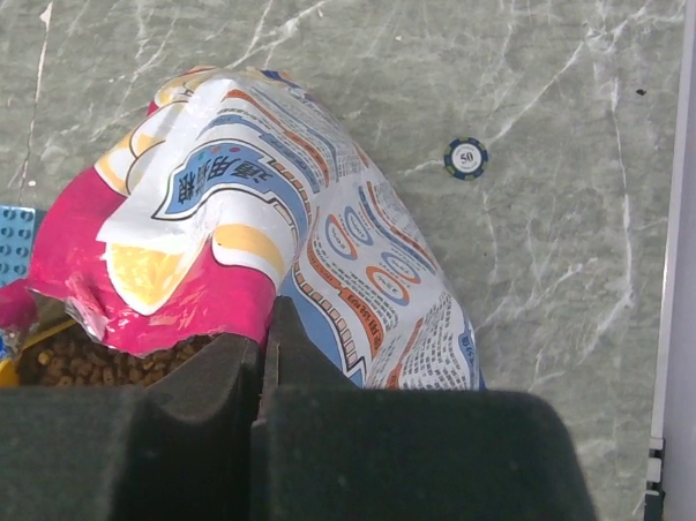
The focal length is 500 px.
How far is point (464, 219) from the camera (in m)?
0.459
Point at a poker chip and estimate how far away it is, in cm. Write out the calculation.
Position in the image: (466, 158)
Edges: (458, 179), (472, 137)
Span in the image = √((472 - 458)² + (179 - 137)²) = 44 px
Actual span ≈ 4.1 cm
Distance = focal length · actual span / span in the image = 500 · 4.1 / 44 = 46.6 cm
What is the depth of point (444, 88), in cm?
46.6
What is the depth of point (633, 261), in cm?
45.5
